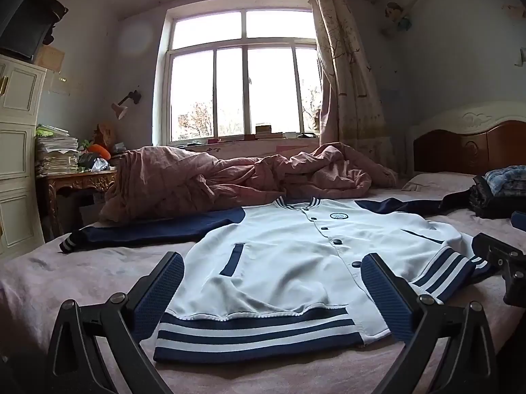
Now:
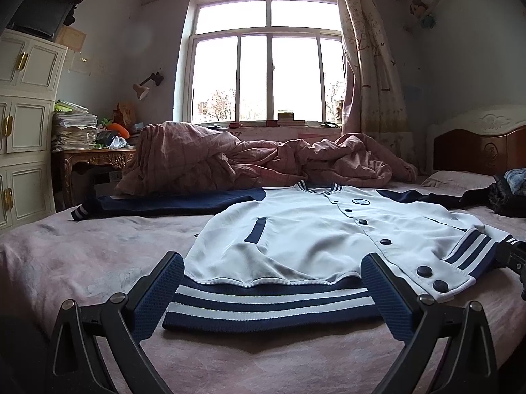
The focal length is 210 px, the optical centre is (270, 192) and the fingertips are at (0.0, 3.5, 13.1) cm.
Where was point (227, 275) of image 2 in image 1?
[205, 310]
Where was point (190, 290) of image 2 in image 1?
[173, 326]
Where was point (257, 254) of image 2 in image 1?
[231, 289]
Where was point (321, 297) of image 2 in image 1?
[289, 329]
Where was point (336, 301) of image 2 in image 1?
[301, 332]
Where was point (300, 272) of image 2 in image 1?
[270, 305]
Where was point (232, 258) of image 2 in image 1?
[209, 292]
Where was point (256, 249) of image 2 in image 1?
[230, 283]
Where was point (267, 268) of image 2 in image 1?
[240, 303]
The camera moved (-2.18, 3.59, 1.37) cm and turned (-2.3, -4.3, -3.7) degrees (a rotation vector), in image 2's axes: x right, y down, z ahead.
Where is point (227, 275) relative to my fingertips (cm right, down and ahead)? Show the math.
In image 1: (205, 310)
Lens distortion: too large to triangulate
Depth by eye ~ 19.2 cm
Right of the camera ~ -4.2 cm
Down from the camera ~ 8.2 cm
From the fingertips = (right, down, depth) - fingertips = (-4.2, 8.2, 19.2) - (0.0, 3.5, 13.1) = (-4.2, 4.7, 6.1) cm
Is that point where the fingertips would close? no
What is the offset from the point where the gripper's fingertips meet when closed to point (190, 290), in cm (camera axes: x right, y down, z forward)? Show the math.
In image 1: (173, 326)
Lens distortion: too large to triangulate
Depth by eye ~ 16.0 cm
Right of the camera ~ -7.0 cm
Down from the camera ~ 8.6 cm
From the fingertips = (right, down, depth) - fingertips = (-7.0, 8.6, 16.0) - (0.0, 3.5, 13.1) = (-7.0, 5.1, 2.9) cm
Is that point where the fingertips would close? no
